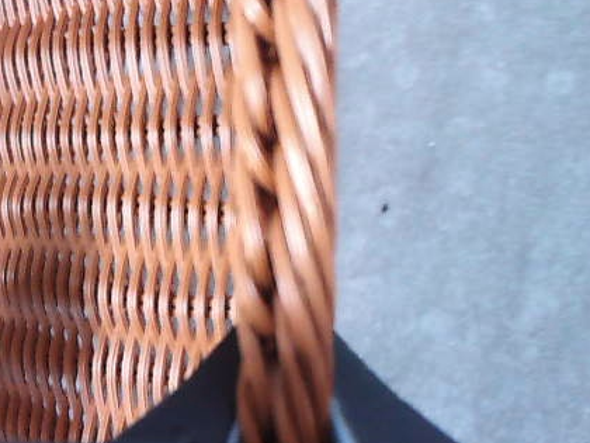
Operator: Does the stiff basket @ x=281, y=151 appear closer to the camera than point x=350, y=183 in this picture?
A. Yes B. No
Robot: A. Yes
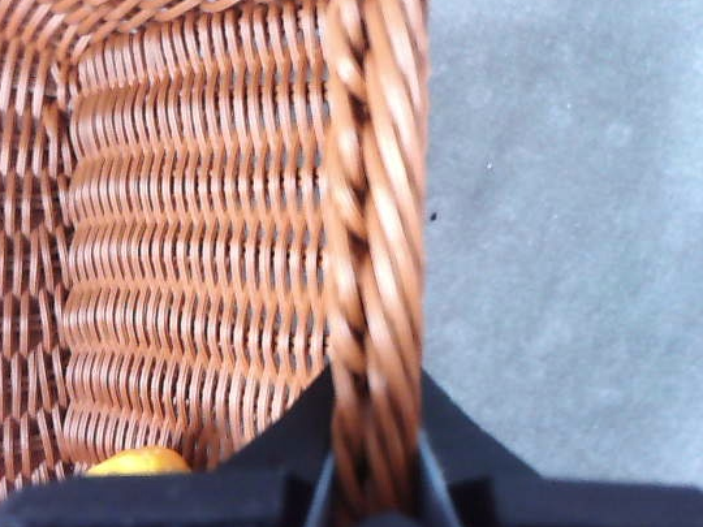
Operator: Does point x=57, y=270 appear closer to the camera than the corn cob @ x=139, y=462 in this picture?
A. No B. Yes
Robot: A. No
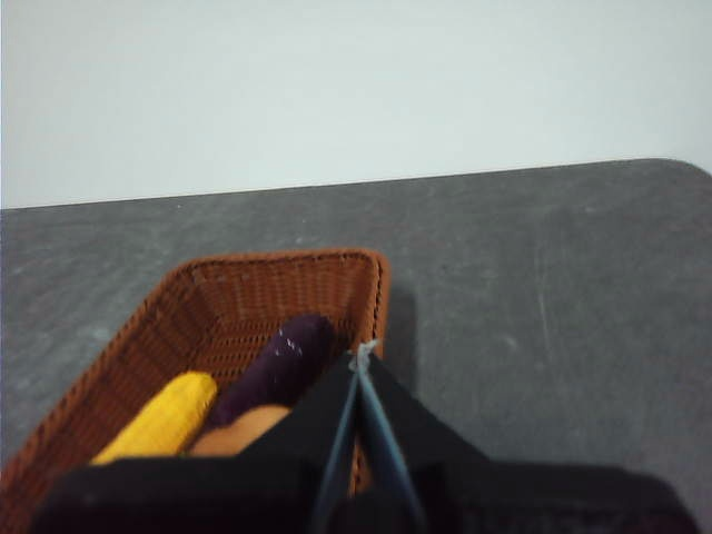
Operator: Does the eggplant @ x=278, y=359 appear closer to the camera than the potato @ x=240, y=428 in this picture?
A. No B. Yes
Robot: A. No
